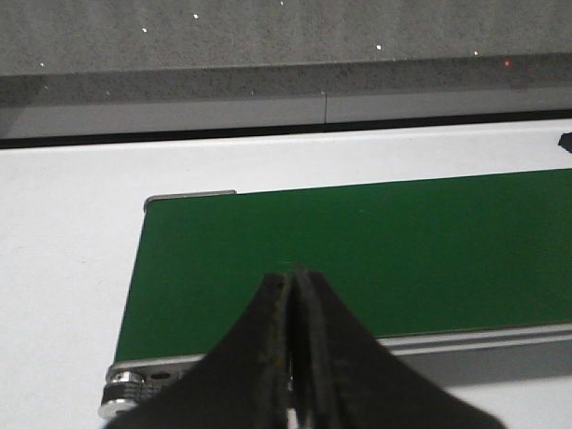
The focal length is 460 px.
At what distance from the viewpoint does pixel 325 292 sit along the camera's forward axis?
107 mm

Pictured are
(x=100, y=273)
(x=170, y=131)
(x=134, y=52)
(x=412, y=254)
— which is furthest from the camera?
(x=170, y=131)

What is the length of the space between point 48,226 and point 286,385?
1.527 ft

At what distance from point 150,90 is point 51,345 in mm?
300

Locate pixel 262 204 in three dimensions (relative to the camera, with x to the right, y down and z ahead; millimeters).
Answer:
(-20, -8, 394)

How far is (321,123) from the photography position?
0.589 metres

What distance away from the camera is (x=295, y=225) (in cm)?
37.5

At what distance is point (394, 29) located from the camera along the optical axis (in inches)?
22.80

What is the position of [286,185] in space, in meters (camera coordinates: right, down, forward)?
(0.001, -0.033, 0.516)

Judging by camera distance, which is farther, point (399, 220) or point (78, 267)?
point (78, 267)

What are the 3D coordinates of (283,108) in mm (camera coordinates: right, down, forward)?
(-3, -132, 568)

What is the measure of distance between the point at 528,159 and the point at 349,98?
222mm

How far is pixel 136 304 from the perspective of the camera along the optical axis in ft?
1.064

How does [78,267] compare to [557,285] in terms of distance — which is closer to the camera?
[557,285]

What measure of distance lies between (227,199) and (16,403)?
0.218 metres

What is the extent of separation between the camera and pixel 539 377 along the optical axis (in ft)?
1.133

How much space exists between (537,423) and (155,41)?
0.550 m

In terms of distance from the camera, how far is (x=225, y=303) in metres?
0.322

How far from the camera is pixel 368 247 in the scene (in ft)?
1.164

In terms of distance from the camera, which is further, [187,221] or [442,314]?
[187,221]

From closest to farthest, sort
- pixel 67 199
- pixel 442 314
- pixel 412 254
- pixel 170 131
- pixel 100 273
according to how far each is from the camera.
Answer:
pixel 442 314 < pixel 412 254 < pixel 100 273 < pixel 67 199 < pixel 170 131

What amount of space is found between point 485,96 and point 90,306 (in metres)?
0.504

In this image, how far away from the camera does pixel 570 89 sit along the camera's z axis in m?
0.567
